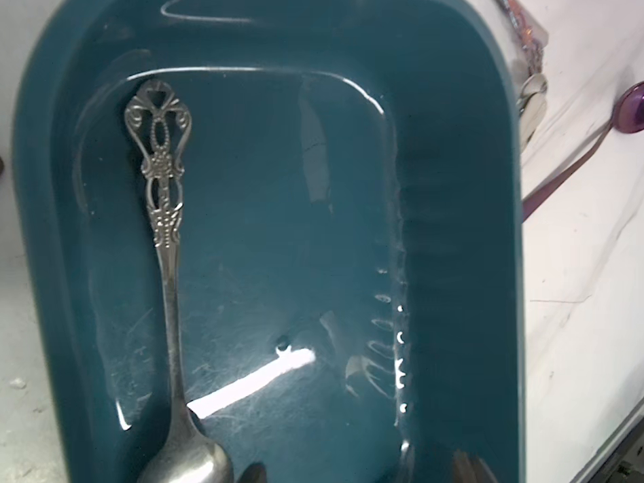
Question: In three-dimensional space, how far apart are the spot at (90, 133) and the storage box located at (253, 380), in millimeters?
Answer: It's about 105 millimeters.

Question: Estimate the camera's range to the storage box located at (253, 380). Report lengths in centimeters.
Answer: Approximately 19.0 centimeters.

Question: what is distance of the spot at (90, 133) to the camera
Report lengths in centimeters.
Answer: 14.3 centimeters.

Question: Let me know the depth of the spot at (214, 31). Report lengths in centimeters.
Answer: About 14.8 centimeters.

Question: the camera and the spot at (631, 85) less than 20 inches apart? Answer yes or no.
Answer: Yes.

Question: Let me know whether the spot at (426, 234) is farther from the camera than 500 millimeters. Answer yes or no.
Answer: No.

